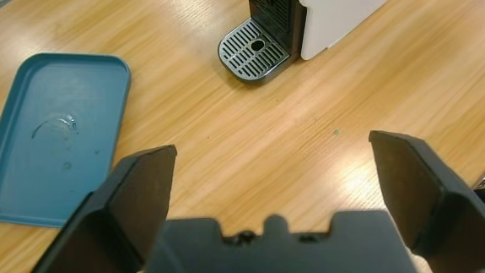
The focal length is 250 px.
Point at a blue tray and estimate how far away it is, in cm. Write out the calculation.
Location: (60, 122)
Opposite edges: (36, 224), (75, 54)
Span in pixels = √((75 − 36)² + (224 − 54)²) = 174 px
Physical span ≈ 24.2 cm
Depth = focal length × physical span ÷ span in pixels = 250 × 24.2 ÷ 174 = 34.8 cm
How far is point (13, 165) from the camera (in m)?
0.33
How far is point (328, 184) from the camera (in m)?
0.32
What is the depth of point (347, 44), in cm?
37.1
